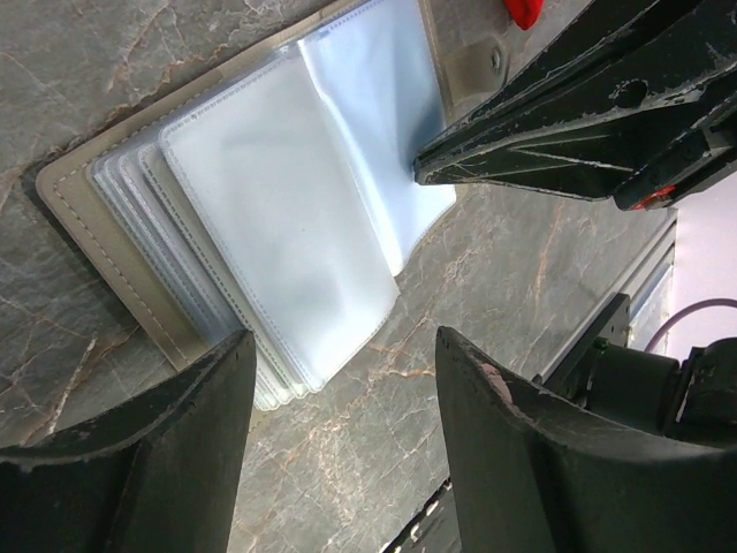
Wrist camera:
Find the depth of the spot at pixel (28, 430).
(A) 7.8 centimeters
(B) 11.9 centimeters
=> B
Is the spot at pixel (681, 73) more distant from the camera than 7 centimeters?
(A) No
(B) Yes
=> B
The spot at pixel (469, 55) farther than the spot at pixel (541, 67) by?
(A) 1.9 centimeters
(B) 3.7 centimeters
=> B
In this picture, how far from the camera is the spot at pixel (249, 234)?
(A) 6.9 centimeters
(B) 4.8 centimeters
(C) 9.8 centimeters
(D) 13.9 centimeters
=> D
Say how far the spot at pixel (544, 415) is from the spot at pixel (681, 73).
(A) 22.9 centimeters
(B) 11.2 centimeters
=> B
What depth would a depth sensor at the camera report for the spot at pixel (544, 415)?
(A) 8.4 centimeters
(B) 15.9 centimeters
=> A
